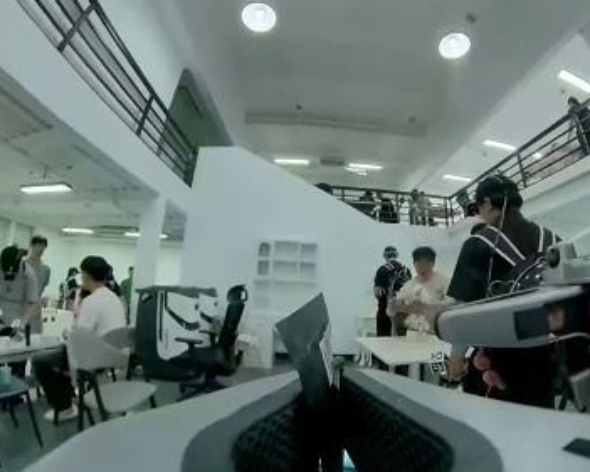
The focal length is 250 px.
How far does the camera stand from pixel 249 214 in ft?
15.790

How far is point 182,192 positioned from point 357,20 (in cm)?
497.5

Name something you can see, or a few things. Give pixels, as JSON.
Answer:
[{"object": "flat dark tea bag", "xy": [303, 338]}]

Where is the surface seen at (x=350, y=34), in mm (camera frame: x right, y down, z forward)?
(1086, -4476, 4676)

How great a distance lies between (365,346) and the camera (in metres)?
1.756

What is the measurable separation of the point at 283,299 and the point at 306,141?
633.7cm

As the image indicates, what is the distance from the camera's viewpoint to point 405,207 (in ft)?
24.331

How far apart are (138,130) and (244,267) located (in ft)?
9.142

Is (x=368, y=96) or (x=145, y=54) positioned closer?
(x=145, y=54)

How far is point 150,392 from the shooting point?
1.437 metres

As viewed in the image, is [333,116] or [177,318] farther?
[333,116]

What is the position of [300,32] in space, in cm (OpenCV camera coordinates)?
(-1.5, -450.2, 479.7)

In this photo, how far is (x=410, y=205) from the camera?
735.4 cm

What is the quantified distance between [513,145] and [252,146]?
918.3 centimetres

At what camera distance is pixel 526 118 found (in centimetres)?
488.1

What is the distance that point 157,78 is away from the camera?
12.346ft

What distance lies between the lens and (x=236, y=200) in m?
4.899
